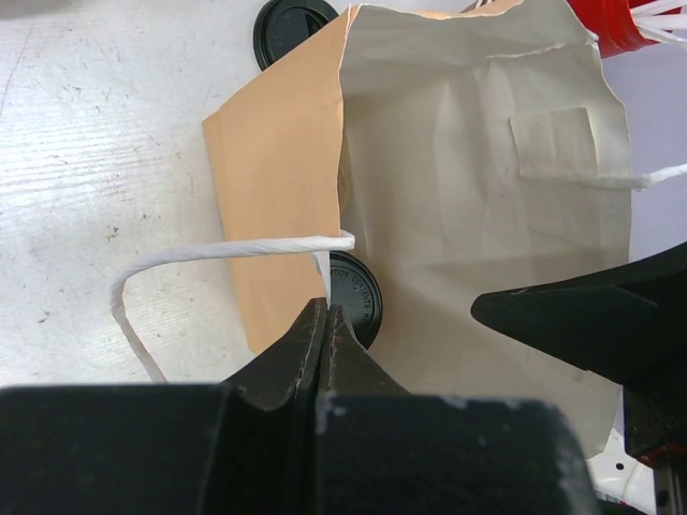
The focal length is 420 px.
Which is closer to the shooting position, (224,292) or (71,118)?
(71,118)

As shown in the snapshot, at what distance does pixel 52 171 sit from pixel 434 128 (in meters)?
0.272

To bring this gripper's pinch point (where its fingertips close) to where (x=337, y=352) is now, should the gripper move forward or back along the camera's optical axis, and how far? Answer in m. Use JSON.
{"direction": "back", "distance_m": 0.054}

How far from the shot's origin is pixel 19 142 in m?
0.292

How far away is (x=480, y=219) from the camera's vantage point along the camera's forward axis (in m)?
0.257

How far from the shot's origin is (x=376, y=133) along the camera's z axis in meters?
0.309

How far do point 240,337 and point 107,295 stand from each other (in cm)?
11.8

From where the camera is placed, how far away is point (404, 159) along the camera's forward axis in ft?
0.961

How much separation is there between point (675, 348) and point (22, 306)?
1.298ft

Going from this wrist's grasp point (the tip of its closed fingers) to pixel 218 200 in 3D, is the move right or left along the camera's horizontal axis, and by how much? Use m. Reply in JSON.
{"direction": "left", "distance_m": 0.097}

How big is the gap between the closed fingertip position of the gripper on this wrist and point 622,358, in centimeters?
13.9

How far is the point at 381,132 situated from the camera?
0.303 metres

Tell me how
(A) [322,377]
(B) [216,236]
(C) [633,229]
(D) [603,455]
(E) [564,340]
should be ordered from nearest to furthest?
(A) [322,377]
(E) [564,340]
(B) [216,236]
(D) [603,455]
(C) [633,229]

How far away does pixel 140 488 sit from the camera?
0.095 ft

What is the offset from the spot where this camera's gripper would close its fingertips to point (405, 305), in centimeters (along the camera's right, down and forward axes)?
(5.4, 1.6, 17.2)

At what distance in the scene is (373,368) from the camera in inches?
3.41

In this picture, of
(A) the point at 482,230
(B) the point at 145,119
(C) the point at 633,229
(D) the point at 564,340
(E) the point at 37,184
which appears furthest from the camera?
(C) the point at 633,229

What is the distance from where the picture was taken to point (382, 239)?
341mm

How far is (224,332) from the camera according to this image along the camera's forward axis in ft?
1.257

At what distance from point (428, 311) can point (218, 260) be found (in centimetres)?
18.8

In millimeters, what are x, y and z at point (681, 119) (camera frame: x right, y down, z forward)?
(445, -187, 546)

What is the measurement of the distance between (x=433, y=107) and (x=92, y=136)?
24.8 cm

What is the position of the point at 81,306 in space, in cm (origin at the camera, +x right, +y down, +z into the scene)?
(-20.1, 3.4, 32.4)

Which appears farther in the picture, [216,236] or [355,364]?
[216,236]

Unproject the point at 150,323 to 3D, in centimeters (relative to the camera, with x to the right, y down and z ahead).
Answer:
(-15.9, 5.1, 35.1)

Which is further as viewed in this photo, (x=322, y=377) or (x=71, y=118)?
(x=71, y=118)

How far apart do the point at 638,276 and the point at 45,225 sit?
1.195 feet
